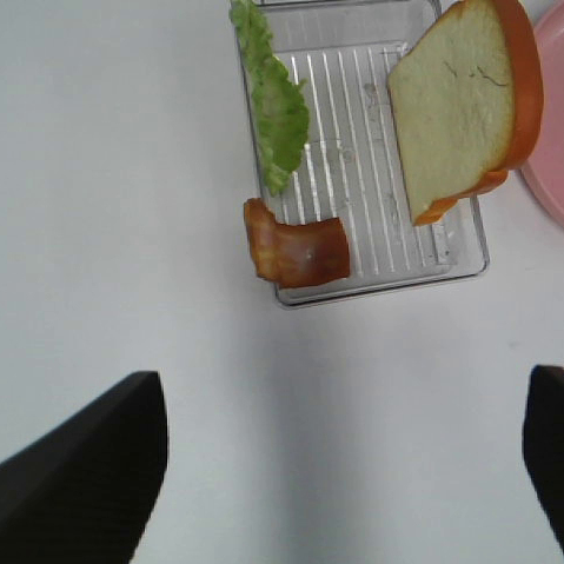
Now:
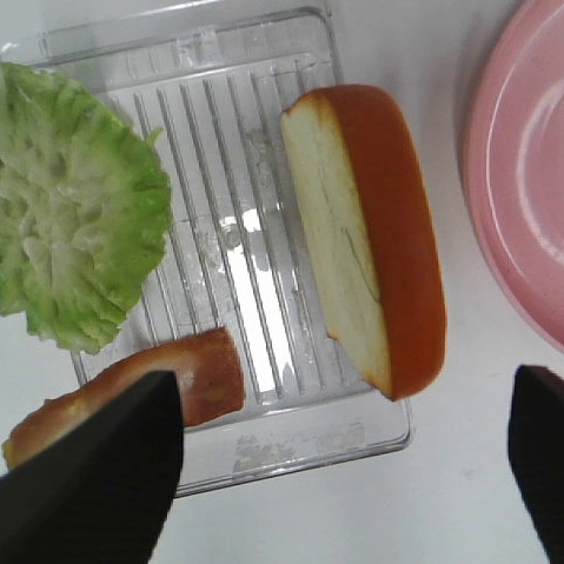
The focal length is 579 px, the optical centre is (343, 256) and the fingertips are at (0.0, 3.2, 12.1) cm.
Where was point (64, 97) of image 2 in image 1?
[263, 37]
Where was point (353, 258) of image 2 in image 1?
[482, 82]
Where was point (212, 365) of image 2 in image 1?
[329, 242]
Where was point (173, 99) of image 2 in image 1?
[316, 61]
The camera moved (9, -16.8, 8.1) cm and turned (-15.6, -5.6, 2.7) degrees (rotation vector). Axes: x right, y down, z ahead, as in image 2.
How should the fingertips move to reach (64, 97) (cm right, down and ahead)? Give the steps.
In image 1: (263, 37)
Lens distortion: small
With the camera's turn undone = (263, 37) rotated by (15.6, 5.6, -2.7) degrees = (297, -162)
Shift in y = -162 - 97 = -259 px
Pixels from centre = -162 - 256 = -418 px
Depth = (focal length * move down - pixels from centre * move ahead) / shift = (579 * (-16.8) - (-418) * 8.1) / (-259) = (-9727.2 - (-3385.8)) / (-259) = -6341.4 / (-259) = 24.5 cm
Right of the camera = (x - centre x) * depth / focal length = (64 - 343) * 24.5 / 579 = -11.8 cm
Down from the camera = (y - centre y) * depth / focal length = (97 - 256) * 24.5 / 579 = -6.7 cm
From the fingertips = (right, down, depth) - fingertips = (-11.8, -6.7, 24.5) - (0.0, 3.2, 12.1) = (-11.8, -9.9, 12.4) cm
Would the fingertips close on that exact spot? no
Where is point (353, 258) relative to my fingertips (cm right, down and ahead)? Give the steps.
In image 1: (482, 82)
Lens distortion: small
With the camera's turn undone = (482, 82) rotated by (15.6, 5.6, -2.7) degrees = (554, -129)
Shift in y = -129 - 258 = -387 px
Pixels from centre = -129 - 256 = -385 px
Depth = (focal length * move down - pixels from centre * move ahead) / shift = (579 * (-16.8) - (-385) * 8.1) / (-387) = (-9727.2 - (-3118.5)) / (-387) = -6608.7 / (-387) = 17.1 cm
Right of the camera = (x - centre x) * depth / focal length = (353 - 343) * 17.1 / 579 = 0.3 cm
Down from the camera = (y - centre y) * depth / focal length = (258 - 256) * 17.1 / 579 = 0.1 cm
From the fingertips = (right, down, depth) - fingertips = (0.3, 0.1, 17.1) - (0.0, 3.2, 12.1) = (0.3, -3.1, 5.0) cm
Would the fingertips close on that exact spot? no
